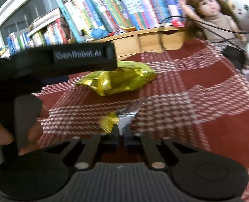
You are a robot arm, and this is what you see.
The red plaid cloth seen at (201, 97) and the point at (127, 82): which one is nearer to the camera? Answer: the red plaid cloth seen at (201, 97)
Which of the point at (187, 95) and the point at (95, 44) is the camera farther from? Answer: the point at (187, 95)
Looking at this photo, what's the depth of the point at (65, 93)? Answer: 31.7 cm
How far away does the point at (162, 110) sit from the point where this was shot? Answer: 18.9 cm
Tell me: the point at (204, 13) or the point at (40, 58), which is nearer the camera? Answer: the point at (40, 58)
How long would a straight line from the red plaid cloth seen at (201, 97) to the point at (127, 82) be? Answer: 13.2 cm
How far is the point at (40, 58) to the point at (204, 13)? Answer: 40.1 cm
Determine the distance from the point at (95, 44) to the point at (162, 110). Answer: 13.7 cm
